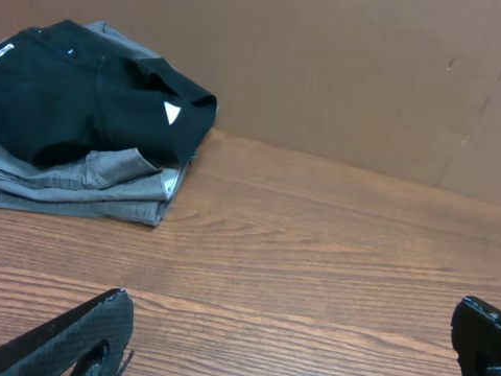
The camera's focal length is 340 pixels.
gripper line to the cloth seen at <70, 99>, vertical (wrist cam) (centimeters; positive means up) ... +0.6
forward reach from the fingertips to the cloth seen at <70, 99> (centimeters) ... 26.4
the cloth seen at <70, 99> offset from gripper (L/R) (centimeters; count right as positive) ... -22.2
